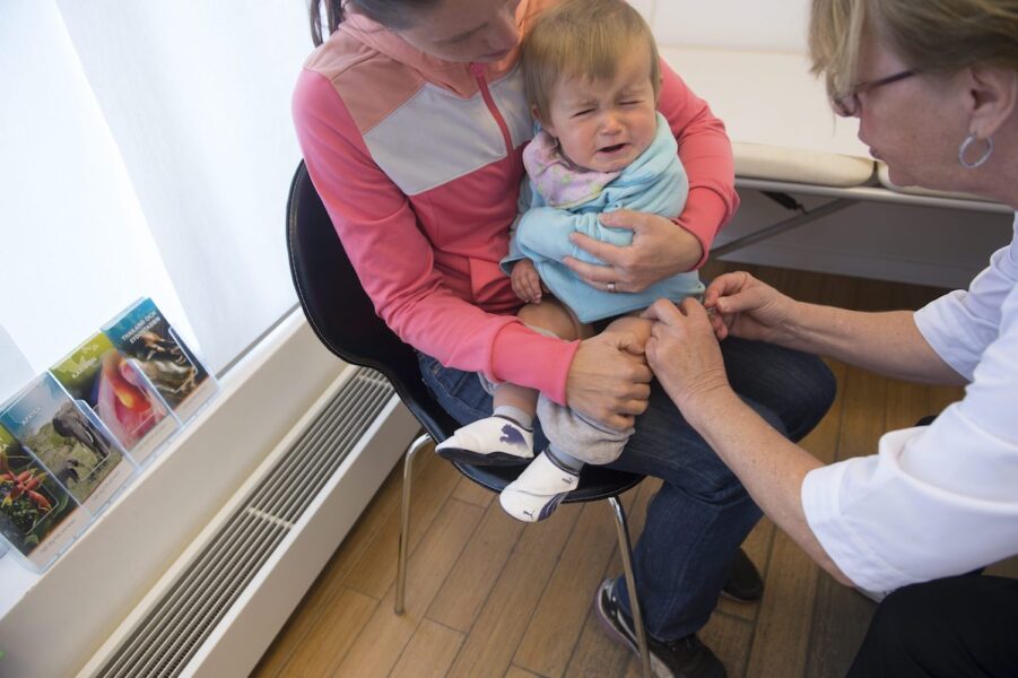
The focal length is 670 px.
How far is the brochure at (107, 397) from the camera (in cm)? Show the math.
Endpoints: (74, 350), (161, 444)
True span ≈ 24.7 cm
Apparent span = √((161 - 74)² + (444 - 350)²) = 128 px
Depth = focal length × true span / apparent span = 670 × 24.7 / 128 = 129.3 cm
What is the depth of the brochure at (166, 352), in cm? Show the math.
Endpoints: (122, 312), (200, 407)
True span ≈ 25.2 cm
Apparent span = √((200 - 122)² + (407 - 312)²) = 123 px
Depth = focal length × true span / apparent span = 670 × 25.2 / 123 = 137.3 cm
